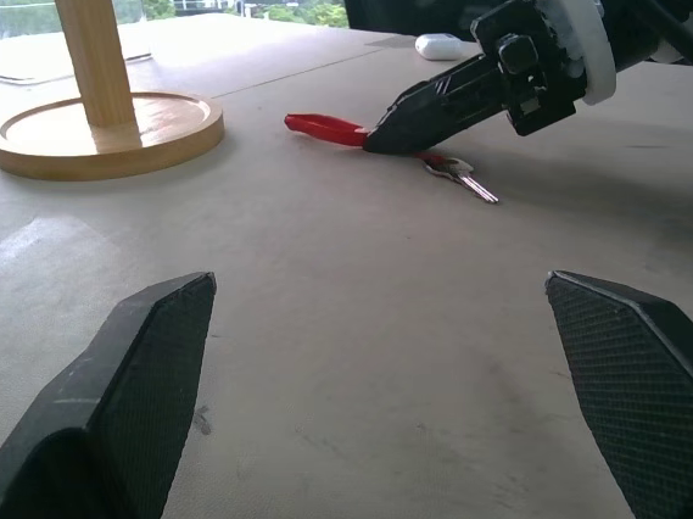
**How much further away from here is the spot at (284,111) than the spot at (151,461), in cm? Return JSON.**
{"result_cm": 30.5}

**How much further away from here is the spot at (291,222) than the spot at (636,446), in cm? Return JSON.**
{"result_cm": 14.8}

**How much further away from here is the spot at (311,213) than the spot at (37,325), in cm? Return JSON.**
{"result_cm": 6.8}

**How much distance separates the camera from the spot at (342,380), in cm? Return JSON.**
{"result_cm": 14.0}

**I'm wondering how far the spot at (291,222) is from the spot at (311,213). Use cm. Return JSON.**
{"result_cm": 1.2}

